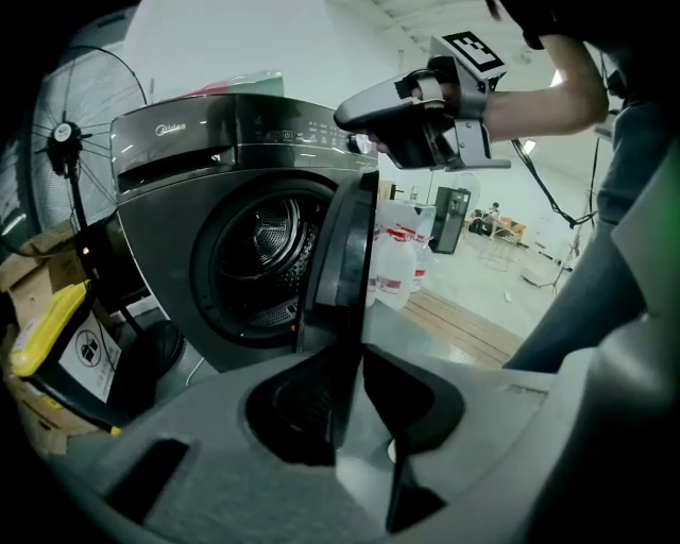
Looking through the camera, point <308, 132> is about 25.0 cm away.
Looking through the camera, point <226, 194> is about 21.3 cm away.
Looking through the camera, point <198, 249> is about 21.8 cm away.
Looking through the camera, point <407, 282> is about 94.8 cm away.
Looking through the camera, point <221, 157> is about 18.1 cm away.
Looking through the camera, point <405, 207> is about 131.2 cm away.
